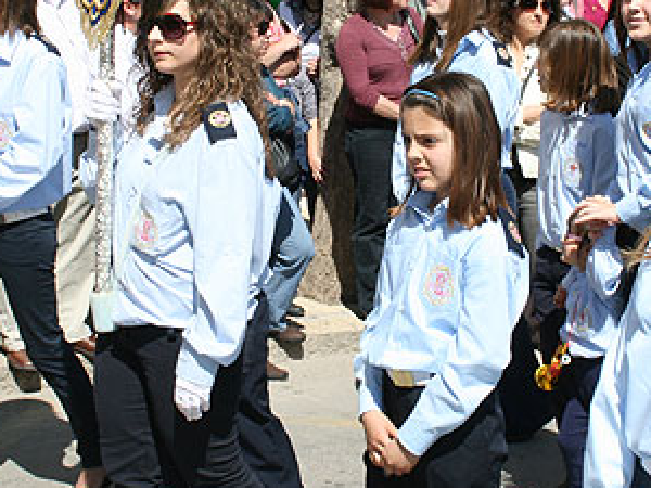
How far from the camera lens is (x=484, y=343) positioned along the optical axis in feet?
12.6

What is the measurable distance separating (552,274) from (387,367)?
2.25m

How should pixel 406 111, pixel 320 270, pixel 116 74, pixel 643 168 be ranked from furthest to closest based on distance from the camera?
pixel 320 270
pixel 116 74
pixel 643 168
pixel 406 111

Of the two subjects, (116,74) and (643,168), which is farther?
(116,74)

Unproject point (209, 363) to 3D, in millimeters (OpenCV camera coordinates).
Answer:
(-325, 334, 4231)

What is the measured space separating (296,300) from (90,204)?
1.54m

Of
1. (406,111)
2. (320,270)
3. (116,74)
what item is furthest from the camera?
(320,270)

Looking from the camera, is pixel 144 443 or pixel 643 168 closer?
pixel 144 443

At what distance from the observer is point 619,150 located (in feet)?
17.8

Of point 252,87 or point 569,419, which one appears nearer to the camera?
point 252,87

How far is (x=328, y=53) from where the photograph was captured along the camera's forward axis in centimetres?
839

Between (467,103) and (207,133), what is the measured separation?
80 centimetres

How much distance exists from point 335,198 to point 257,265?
3.95m

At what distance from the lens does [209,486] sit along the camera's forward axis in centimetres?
442

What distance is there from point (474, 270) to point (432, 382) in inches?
12.3

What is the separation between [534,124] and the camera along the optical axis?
22.6 feet

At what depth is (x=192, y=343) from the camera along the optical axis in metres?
4.22

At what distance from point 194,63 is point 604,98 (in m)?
1.93

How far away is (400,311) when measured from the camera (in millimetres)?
3982

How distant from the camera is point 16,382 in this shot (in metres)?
7.16

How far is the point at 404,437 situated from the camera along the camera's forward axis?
385 centimetres

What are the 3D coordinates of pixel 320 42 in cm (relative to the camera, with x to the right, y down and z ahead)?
(-3, -117, 866)

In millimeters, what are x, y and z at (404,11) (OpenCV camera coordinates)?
(428, -1255, 8063)
